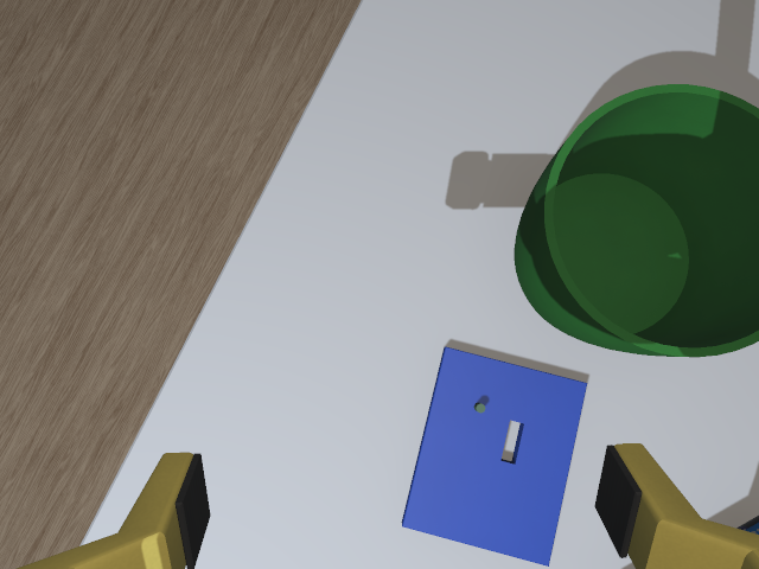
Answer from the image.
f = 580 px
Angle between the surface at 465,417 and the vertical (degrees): 90
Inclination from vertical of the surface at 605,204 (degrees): 90
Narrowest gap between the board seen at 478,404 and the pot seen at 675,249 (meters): 0.025
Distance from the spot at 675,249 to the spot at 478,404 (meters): 0.164
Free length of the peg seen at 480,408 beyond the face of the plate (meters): 0.009
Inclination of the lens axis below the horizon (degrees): 83
